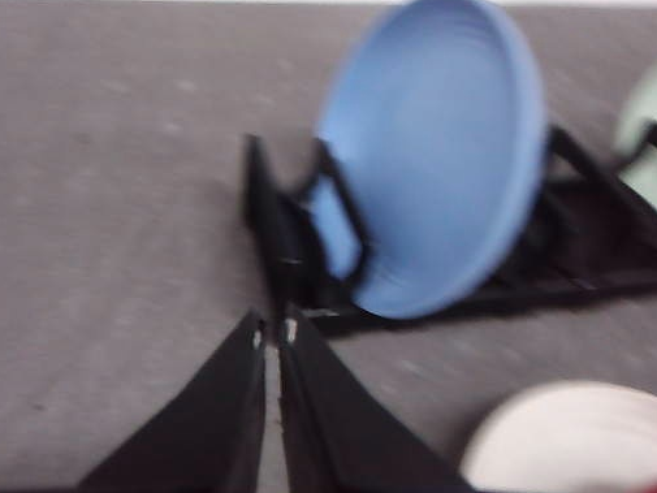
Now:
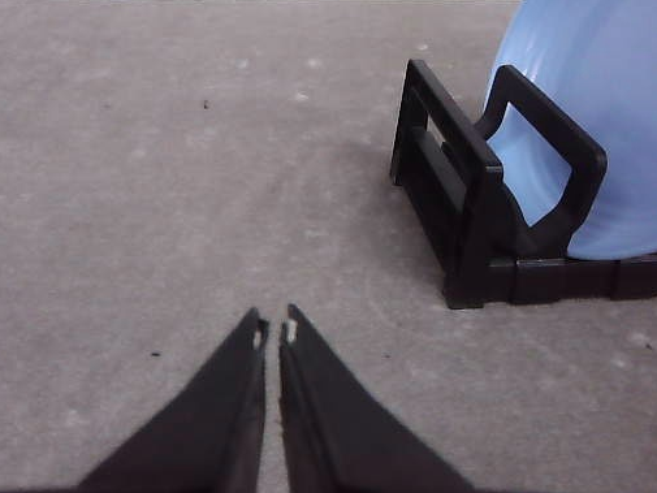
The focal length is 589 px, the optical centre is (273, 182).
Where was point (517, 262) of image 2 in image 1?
[323, 312]
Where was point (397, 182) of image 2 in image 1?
[247, 224]
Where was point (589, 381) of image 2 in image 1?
hidden
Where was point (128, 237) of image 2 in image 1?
[15, 294]
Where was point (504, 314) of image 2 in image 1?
hidden
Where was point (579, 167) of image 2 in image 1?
[363, 246]
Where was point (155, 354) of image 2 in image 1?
[40, 408]
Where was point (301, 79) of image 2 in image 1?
[174, 107]
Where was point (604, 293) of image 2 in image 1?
[386, 325]
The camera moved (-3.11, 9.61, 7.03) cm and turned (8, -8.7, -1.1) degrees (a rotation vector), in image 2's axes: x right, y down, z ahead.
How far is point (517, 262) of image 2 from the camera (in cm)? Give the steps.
In image 1: (323, 312)
Lens distortion: small
Without the rotation = (323, 312) rotated by (-8, 8.7, 1.1) degrees = (416, 408)
Disparity in y = 408 − 262 = 146 px
Pixels from centre = 408 − 182 = 226 px
Depth = (focal length × move down − pixels from centre × move ahead) / disparity = (589 × 9.61 − 226 × 7.03) / 146 = (5660.29 − 1588.78) / 146 = 4071.51 / 146 = 27.9 cm
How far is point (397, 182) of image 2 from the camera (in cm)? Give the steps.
In image 1: (247, 224)
Lens distortion: small
Without the rotation = (247, 224) rotated by (-8, 8.7, 1.1) degrees = (336, 309)
Disparity in y = 309 − 182 = 127 px
Pixels from centre = 309 − 182 = 127 px
Depth = (focal length × move down − pixels from centre × move ahead) / disparity = (589 × 9.61 − 127 × 7.03) / 127 = (5660.29 − 892.81) / 127 = 4767.48 / 127 = 37.5 cm
